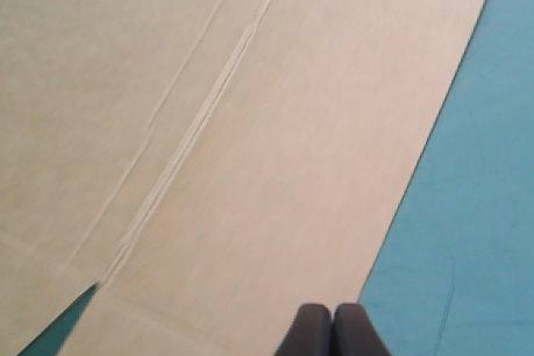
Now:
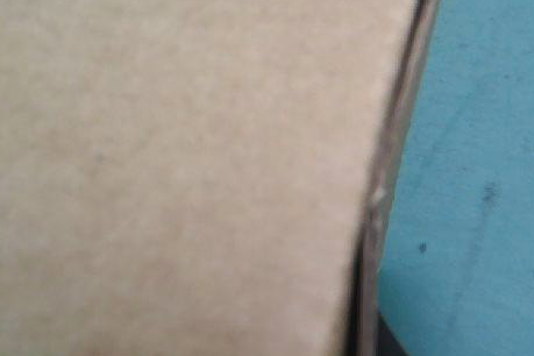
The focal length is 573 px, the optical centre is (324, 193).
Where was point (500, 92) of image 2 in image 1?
out of view
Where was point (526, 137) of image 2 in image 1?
out of view
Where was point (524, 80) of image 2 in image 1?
out of view
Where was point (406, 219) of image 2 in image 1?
out of view
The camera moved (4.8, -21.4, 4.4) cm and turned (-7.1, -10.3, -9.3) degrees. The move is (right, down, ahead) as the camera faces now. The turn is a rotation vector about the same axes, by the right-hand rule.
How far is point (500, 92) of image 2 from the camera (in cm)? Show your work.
In image 1: out of view, so can't triangulate
Depth by eye ≈ 26.1 cm
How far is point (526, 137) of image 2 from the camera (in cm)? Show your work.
In image 1: out of view, so can't triangulate
Depth by eye ≈ 25.3 cm
